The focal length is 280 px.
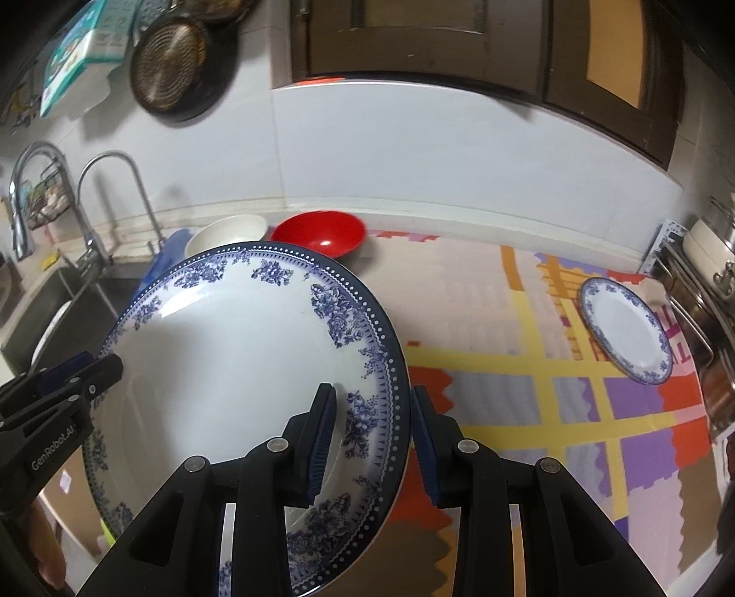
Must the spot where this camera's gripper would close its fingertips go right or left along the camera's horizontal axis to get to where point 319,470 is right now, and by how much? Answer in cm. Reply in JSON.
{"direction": "left", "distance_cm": 1.8}

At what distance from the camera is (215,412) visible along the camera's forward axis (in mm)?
124

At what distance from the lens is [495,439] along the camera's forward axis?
21.9 centimetres

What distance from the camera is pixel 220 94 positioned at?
0.896 ft

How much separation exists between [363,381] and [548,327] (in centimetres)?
29.8

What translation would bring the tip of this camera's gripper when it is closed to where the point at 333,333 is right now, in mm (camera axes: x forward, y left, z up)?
(6, 20, 28)

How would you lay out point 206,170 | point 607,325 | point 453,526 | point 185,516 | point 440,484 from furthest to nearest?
point 206,170
point 607,325
point 453,526
point 440,484
point 185,516

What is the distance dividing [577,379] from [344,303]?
0.286m

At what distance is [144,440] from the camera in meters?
0.110

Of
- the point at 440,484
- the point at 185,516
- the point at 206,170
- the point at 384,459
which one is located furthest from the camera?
the point at 206,170

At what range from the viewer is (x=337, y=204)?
413mm

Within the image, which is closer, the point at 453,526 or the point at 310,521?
the point at 310,521

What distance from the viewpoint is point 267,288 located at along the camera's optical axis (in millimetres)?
157

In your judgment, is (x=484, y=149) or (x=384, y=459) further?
(x=484, y=149)

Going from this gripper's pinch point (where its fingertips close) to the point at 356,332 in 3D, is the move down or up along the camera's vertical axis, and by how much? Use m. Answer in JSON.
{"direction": "up", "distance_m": 0.029}

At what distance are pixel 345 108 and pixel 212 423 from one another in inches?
15.00

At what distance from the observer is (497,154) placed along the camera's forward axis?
32.2cm

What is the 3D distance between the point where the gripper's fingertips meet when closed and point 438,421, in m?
0.046

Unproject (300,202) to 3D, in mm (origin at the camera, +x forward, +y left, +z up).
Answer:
(417, 114, 182)

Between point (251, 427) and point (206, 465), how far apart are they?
0.191 ft

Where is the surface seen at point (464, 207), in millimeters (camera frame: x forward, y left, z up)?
(394, -142, 166)

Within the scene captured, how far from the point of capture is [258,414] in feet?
0.401

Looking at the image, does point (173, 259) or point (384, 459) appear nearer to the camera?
point (384, 459)

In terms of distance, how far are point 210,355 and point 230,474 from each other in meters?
0.094

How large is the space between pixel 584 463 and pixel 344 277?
0.915 feet

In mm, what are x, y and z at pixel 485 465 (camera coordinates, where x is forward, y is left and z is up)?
(66, -32, -42)

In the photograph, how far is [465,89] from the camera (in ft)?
0.870
